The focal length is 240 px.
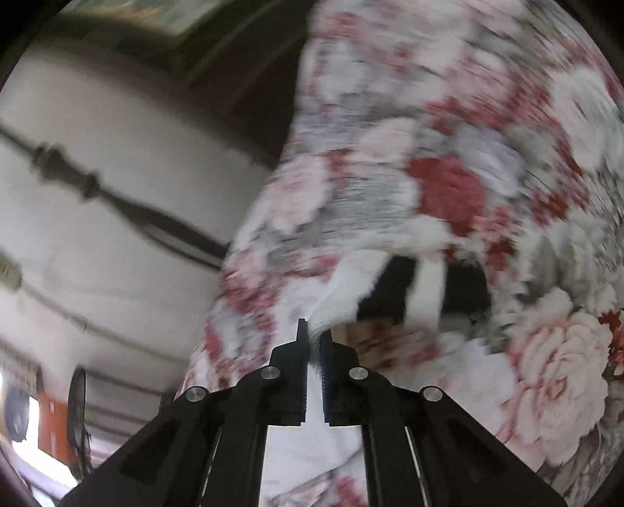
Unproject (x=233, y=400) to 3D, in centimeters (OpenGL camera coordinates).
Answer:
(-2.4, -4.1, -6.2)

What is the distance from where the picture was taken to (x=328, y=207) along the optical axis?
21.3 cm

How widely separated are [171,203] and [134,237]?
0.16 m

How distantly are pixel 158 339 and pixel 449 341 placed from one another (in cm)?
89.2

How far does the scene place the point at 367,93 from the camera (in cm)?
20.4

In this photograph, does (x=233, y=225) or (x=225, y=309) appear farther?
(x=233, y=225)

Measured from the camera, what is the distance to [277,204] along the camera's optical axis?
259mm

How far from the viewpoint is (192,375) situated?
0.999ft

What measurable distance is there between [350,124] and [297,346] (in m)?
0.23

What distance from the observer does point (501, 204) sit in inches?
4.40

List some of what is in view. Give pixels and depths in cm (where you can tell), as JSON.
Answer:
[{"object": "black-and-white striped cuff", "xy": [425, 293]}, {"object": "sheet", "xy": [449, 156], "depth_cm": 14.4}, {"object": "fan", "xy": [78, 421]}]

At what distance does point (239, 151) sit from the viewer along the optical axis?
0.68 m

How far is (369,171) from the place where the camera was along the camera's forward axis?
192mm

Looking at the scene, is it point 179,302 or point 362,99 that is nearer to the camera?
point 362,99

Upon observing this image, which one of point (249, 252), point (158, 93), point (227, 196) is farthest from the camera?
point (227, 196)

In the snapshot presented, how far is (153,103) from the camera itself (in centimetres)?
47.6

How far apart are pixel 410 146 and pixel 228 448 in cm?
21.6

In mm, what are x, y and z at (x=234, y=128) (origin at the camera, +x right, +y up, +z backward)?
(-166, 293, -432)
